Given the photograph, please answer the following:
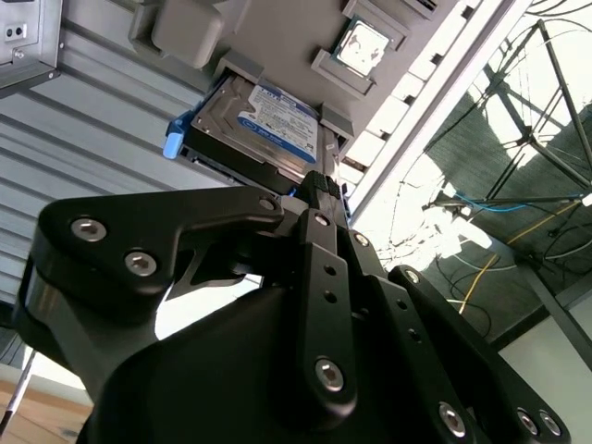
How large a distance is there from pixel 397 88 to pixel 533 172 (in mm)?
1176

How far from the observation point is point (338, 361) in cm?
6.9

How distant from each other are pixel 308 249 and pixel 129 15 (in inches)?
12.45

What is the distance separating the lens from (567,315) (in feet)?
3.70

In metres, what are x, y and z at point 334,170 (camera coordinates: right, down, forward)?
(0.028, -0.035, 0.258)

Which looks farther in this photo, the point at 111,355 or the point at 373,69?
the point at 373,69

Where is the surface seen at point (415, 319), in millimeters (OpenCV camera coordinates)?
(30, 25, 91)

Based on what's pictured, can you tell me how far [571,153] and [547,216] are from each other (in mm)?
249

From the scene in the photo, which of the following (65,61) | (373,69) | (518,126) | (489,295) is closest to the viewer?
(373,69)

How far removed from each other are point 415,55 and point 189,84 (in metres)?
0.20

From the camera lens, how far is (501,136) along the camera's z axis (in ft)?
3.96

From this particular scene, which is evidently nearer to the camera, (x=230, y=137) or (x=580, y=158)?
(x=230, y=137)

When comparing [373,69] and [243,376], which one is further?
[373,69]

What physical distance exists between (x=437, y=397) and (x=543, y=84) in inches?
53.17

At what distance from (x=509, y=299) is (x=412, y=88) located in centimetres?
157.3

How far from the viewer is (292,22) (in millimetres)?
303

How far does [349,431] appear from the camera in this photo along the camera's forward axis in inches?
2.58

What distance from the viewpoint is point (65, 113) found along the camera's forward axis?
1.191ft

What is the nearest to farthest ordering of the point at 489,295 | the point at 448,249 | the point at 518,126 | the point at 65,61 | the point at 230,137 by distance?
1. the point at 230,137
2. the point at 65,61
3. the point at 518,126
4. the point at 448,249
5. the point at 489,295

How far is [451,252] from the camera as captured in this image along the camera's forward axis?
4.761 ft

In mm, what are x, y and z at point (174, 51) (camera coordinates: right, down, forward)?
(-63, -88, 189)

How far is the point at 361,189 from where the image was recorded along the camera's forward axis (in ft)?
1.29

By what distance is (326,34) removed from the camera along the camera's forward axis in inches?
12.04
